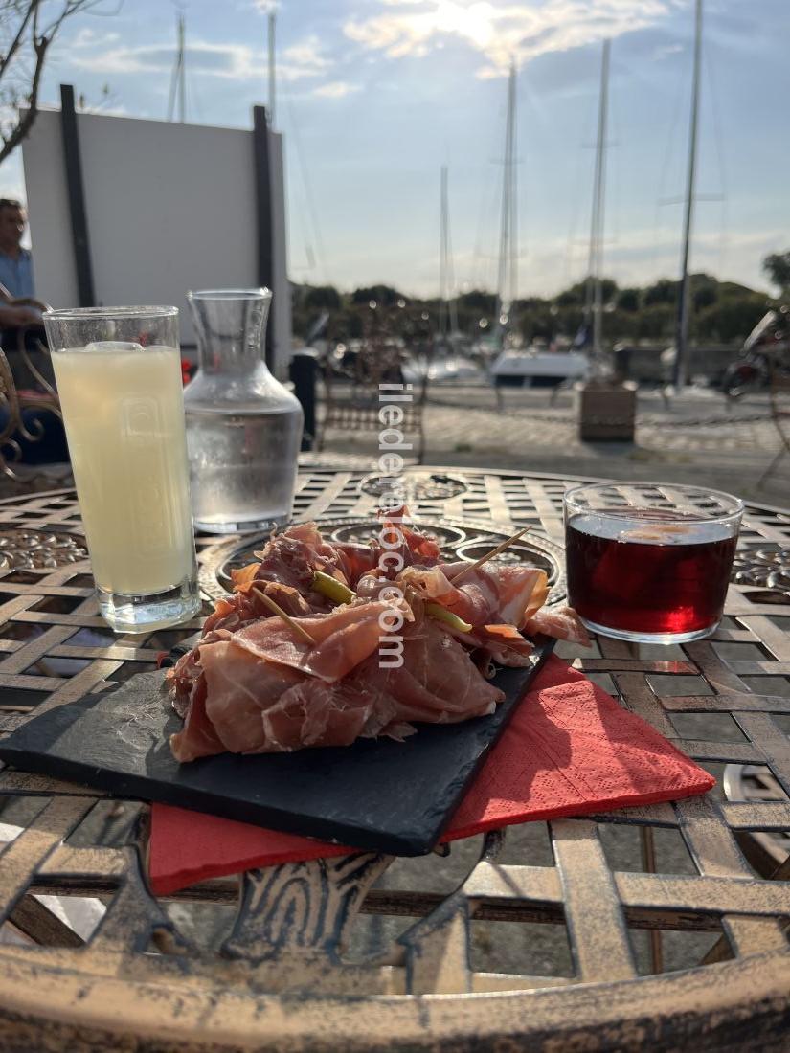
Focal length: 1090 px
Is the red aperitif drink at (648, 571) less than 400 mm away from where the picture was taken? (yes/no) no
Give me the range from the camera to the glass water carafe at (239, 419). 648 mm
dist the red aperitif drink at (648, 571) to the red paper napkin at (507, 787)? 154 mm
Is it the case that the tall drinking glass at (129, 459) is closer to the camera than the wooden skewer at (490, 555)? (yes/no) no
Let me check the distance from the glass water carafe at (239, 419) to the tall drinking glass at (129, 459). 146 mm
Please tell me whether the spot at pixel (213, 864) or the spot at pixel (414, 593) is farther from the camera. the spot at pixel (414, 593)
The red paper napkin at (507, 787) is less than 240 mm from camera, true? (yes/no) no
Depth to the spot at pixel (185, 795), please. 369 mm
